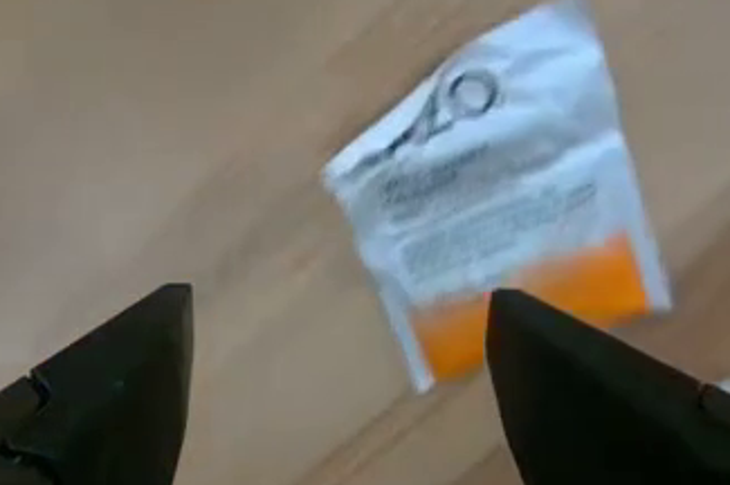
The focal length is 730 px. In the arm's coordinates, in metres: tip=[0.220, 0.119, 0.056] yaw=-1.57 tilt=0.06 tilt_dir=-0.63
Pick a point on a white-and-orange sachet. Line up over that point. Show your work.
White-and-orange sachet: pixel (499, 194)
Going straight down, the gripper lands at: (328, 209)
Gap right in the image ~ 0.038 m
Gap up in the image ~ 0.003 m
Image right, in the arm's axes = (cos(yaw), sin(yaw)) = (cos(-1.57), sin(-1.57)) = (0.001, -1.000)
Image up, in the arm's axes = (-sin(yaw), cos(yaw)) = (1.000, 0.001)
Move = gap right * image right + gap up * image up = 0.038 * (0.001, -1.000) + 0.003 * (1.000, 0.001) = (0.003, -0.038) m
Target = tip + move = (0.220, 0.119) + (0.003, -0.038) = (0.223, 0.081) m
Length of the move = sqrt(0.003**2 + (-0.038)**2) = 0.038 m
Already lined up (within 0.02 m)? 0.038 >= 0.02, so no
